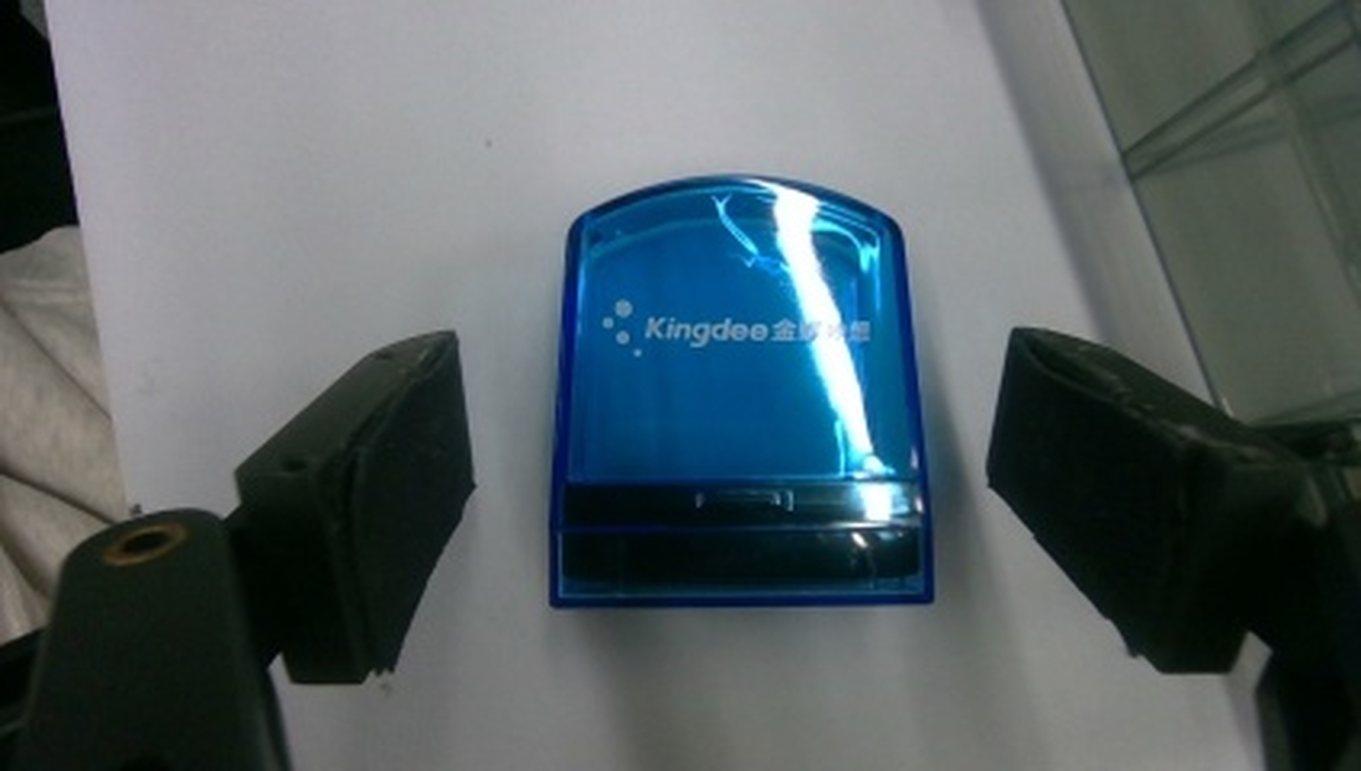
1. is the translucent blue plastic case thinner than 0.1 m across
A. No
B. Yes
B. Yes
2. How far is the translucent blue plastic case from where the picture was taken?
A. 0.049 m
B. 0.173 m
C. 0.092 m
C. 0.092 m
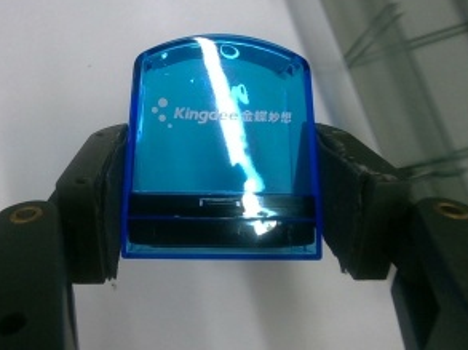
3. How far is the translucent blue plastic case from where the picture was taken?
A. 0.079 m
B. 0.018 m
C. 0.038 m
A. 0.079 m
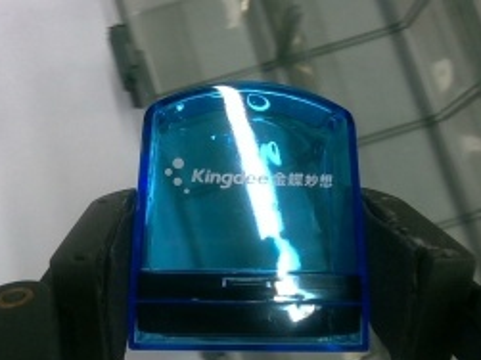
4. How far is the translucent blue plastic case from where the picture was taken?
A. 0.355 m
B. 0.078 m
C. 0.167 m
B. 0.078 m
